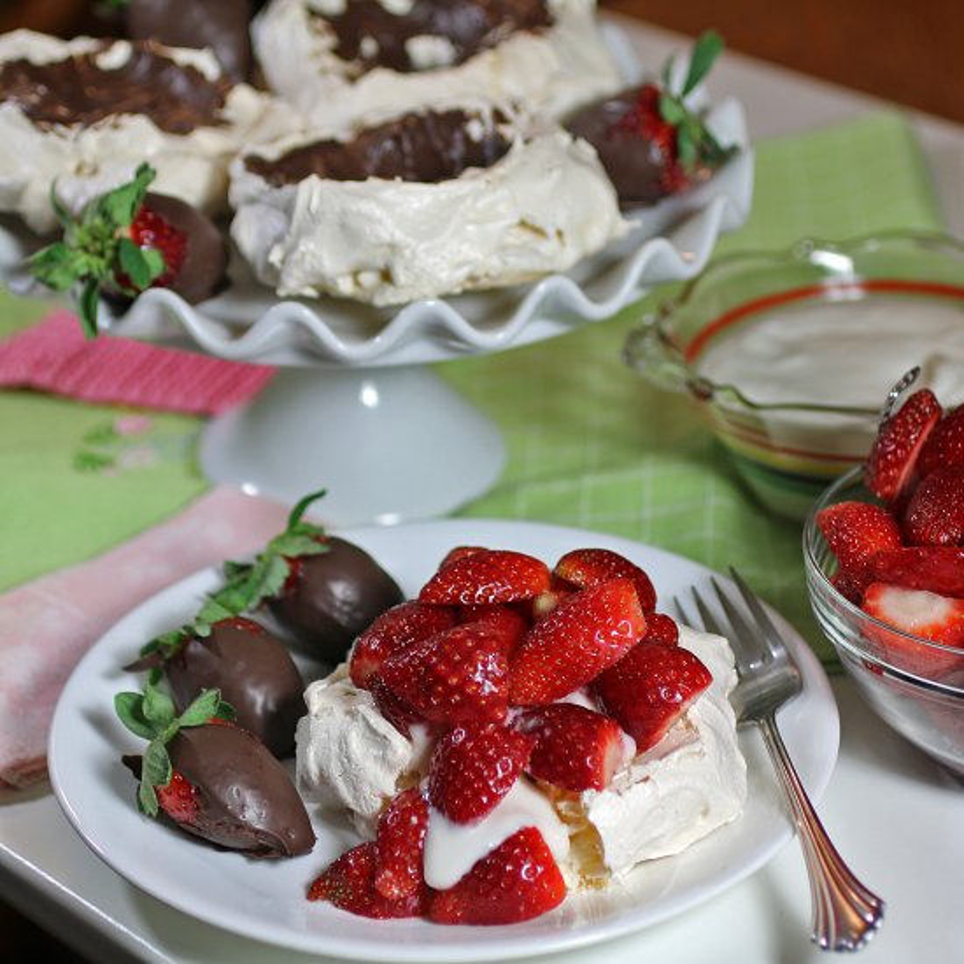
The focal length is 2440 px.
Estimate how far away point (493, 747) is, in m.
0.58
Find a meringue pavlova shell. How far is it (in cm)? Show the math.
Location: (425, 216)
Edges: (232, 230), (614, 195)
Size in the image = √((614 − 232)² + (230 − 195)²) = 384 px
True size ≈ 11.3 cm
Depth = focal length × true size ÷ size in the image = 2440 × 11.3 ÷ 384 = 71.8 cm
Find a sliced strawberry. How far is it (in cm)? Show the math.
Location: (577, 642)
Edges: (510, 696), (635, 593)
Size in the image = √((635 − 510)² + (696 − 593)²) = 162 px
True size ≈ 3.9 cm
Depth = focal length × true size ÷ size in the image = 2440 × 3.9 ÷ 162 = 58.7 cm
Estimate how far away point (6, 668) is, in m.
0.69
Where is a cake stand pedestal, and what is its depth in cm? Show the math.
Location: (358, 444)
Edges: (204, 437), (502, 451)
Size in the image = √((502 − 204)² + (451 − 437)²) = 298 px
True size ≈ 9.8 cm
Depth = focal length × true size ÷ size in the image = 2440 × 9.8 ÷ 298 = 80.2 cm
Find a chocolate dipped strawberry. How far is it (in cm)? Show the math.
Location: (132, 249)
Edges: (30, 260), (225, 241)
Size in the image = √((225 − 30)² + (260 − 241)²) = 196 px
True size ≈ 5.8 cm
Depth = focal length × true size ÷ size in the image = 2440 × 5.8 ÷ 196 = 72.2 cm
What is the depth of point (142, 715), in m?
0.62
